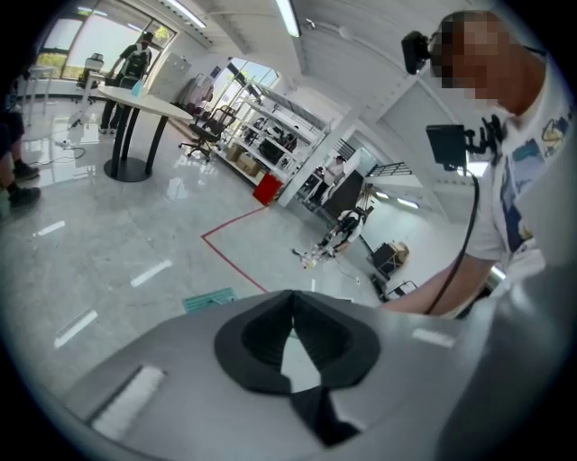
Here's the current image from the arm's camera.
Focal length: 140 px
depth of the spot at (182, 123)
The spot at (182, 123) sits about 239.3 centimetres away.
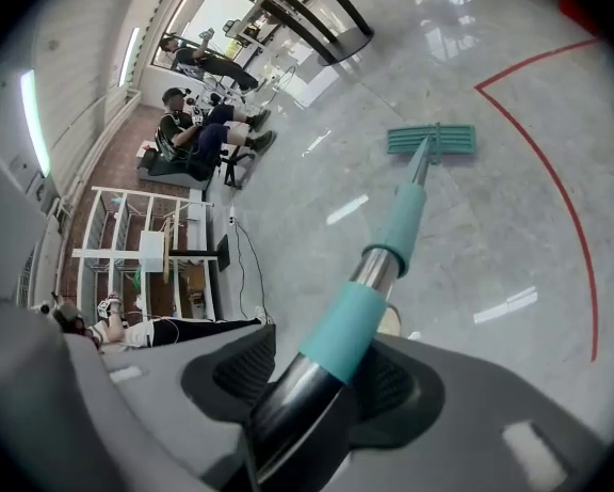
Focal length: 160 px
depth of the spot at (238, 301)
The spot at (238, 301) sits about 150.4 centimetres away.
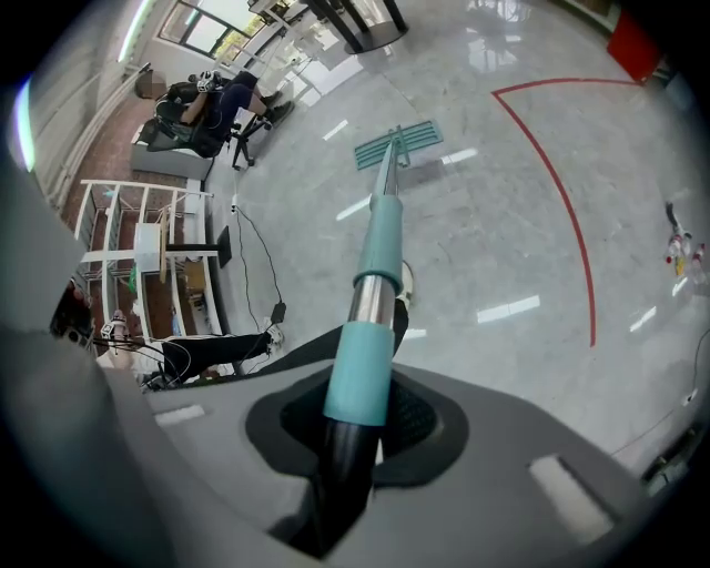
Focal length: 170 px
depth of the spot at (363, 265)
The spot at (363, 265) sits about 10.0 centimetres away.
